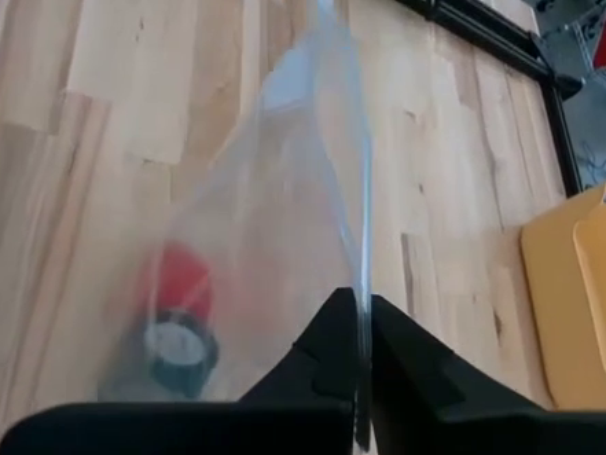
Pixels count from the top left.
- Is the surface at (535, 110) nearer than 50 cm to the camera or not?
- Nope
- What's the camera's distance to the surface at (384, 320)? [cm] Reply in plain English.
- From the lens, the surface at (384, 320) is about 8.6 cm away.
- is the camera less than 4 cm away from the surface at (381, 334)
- Nope
